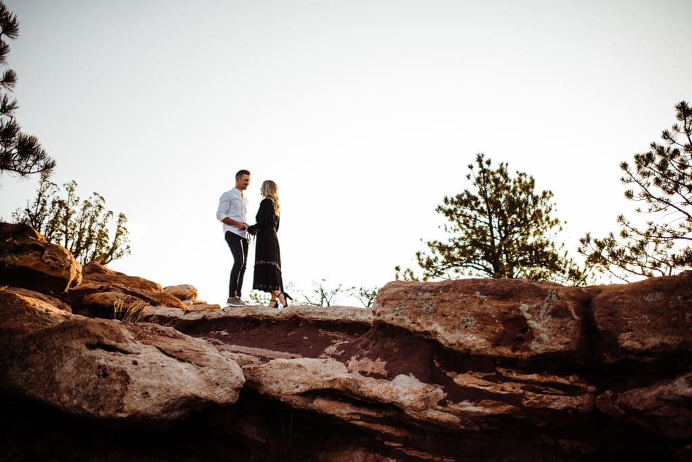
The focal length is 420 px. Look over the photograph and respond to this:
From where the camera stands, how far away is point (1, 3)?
5.49m

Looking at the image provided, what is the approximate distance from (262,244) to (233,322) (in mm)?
1634

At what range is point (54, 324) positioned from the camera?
4367mm

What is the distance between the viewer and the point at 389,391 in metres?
4.21

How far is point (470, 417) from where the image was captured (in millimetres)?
3953

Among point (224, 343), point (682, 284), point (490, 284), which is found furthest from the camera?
point (224, 343)

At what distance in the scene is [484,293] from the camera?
4414mm

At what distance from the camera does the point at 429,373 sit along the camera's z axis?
439 centimetres

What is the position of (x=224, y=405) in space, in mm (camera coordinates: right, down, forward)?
(-1244, 1791, 4316)

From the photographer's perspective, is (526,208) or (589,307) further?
(526,208)

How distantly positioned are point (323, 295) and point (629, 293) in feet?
48.4

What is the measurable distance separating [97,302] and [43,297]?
150cm

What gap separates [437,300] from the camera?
454cm

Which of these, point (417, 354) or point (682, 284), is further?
point (417, 354)

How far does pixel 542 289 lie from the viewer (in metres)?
4.31

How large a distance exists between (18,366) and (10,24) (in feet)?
14.9

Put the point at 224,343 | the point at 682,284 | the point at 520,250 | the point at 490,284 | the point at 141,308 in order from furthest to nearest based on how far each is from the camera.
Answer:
the point at 520,250
the point at 141,308
the point at 224,343
the point at 490,284
the point at 682,284

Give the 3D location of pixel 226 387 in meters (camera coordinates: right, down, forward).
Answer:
(-1.23, 1.61, 4.34)

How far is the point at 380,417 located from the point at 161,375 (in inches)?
85.4

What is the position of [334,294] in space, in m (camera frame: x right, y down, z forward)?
(-0.49, 2.75, 18.33)

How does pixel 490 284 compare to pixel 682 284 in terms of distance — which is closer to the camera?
pixel 682 284

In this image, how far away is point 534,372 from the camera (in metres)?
4.10

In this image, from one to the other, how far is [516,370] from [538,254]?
10.6m
